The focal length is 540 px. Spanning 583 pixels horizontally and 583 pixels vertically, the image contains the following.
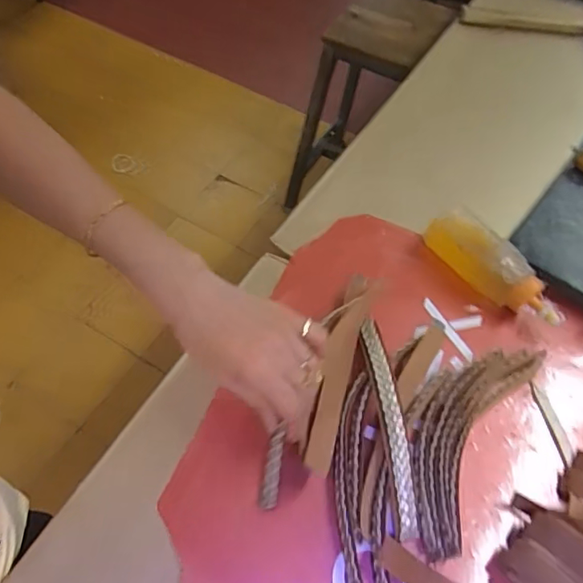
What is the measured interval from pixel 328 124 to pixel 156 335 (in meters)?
0.816

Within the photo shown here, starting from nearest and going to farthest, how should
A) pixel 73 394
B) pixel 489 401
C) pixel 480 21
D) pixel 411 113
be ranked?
pixel 489 401
pixel 411 113
pixel 480 21
pixel 73 394

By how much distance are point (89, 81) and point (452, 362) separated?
175.4 cm

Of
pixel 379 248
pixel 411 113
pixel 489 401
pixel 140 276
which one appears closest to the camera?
pixel 140 276

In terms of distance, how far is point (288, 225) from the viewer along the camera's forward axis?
54.3 centimetres

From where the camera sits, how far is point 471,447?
42.2cm

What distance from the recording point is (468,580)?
370 mm

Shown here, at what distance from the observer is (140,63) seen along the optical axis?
1840 millimetres

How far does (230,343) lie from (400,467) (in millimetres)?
154

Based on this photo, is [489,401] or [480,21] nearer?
[489,401]

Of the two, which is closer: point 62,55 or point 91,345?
point 91,345

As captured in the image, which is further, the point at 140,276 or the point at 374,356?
the point at 374,356

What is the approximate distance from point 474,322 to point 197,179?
4.134 ft

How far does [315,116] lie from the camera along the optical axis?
4.457 feet

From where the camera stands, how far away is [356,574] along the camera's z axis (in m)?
0.360

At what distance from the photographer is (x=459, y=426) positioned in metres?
0.419

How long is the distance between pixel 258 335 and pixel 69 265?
1.154m

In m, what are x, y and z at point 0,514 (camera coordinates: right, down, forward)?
(-0.200, 0.153, 0.368)

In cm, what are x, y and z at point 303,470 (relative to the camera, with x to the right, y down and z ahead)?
(0.9, 13.4, 39.8)

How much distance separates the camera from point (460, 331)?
0.491 m

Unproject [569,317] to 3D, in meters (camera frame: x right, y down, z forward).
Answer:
(0.257, 0.024, 0.494)

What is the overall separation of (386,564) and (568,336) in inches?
10.68

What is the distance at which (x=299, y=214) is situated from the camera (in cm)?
55.0
